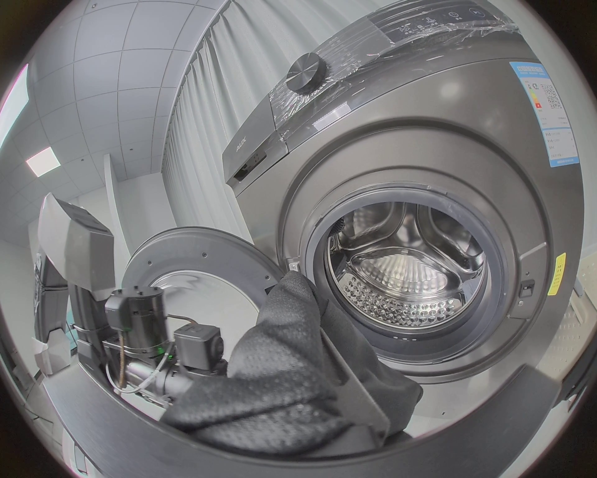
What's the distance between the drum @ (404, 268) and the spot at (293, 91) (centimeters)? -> They're about 55.1 cm apart.
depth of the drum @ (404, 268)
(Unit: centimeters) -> The drum @ (404, 268) sits about 46.9 cm away.
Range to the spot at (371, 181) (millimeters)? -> Maybe 183 mm.
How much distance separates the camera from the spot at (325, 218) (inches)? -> Looks like 9.5 in.
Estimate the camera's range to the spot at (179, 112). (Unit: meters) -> 1.642 m or so.
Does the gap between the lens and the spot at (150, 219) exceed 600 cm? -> no
